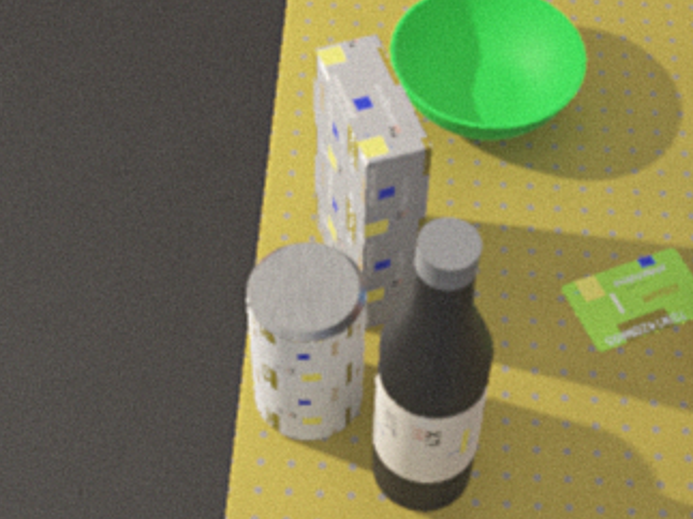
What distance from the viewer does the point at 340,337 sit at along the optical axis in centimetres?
74.8

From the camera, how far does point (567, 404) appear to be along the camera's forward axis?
855 mm

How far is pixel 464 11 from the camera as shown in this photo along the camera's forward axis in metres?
1.01

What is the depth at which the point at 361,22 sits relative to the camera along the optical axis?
104.0 centimetres

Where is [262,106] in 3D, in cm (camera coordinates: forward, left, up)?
(198.7, 12.1, 22.2)

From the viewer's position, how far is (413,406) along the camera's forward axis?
2.340 ft

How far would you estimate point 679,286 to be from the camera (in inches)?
35.64

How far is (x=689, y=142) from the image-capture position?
977mm

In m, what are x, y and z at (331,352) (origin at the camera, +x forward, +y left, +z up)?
(0.756, 0.008, -0.051)

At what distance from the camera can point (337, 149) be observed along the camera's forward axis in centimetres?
80.3

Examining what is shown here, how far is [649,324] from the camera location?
0.89 meters
